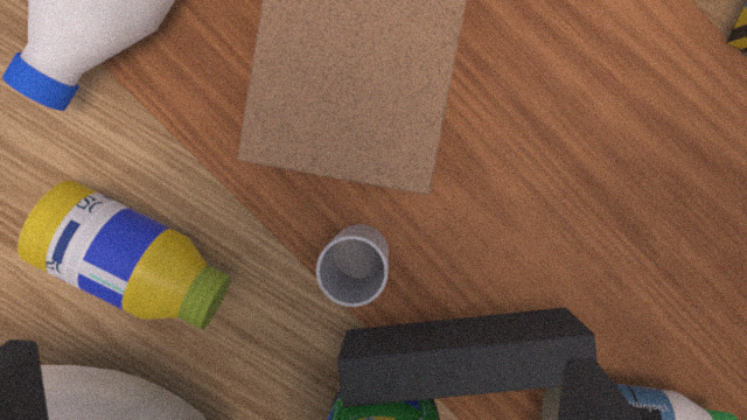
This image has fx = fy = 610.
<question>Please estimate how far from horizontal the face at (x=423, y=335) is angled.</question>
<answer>approx. 90°</answer>
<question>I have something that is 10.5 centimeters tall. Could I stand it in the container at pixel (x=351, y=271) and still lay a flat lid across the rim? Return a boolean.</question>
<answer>false</answer>
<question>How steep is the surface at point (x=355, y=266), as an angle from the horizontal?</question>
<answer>approx. 0°</answer>
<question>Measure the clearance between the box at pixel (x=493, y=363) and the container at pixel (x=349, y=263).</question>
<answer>approx. 2.6 centimeters</answer>
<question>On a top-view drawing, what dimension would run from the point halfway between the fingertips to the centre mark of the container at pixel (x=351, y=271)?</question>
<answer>approx. 1.1 centimeters</answer>
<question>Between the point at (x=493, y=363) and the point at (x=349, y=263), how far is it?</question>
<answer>approx. 9.1 centimeters</answer>
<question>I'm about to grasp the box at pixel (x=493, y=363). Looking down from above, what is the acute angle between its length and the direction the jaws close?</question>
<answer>approx. 9°</answer>
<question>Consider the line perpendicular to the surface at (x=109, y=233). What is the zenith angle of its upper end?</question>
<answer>approx. 36°</answer>
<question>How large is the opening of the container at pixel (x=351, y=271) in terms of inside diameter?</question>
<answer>approx. 2.9 centimeters</answer>
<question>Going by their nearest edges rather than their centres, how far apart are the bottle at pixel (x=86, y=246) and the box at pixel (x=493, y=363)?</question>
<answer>approx. 6.6 centimeters</answer>
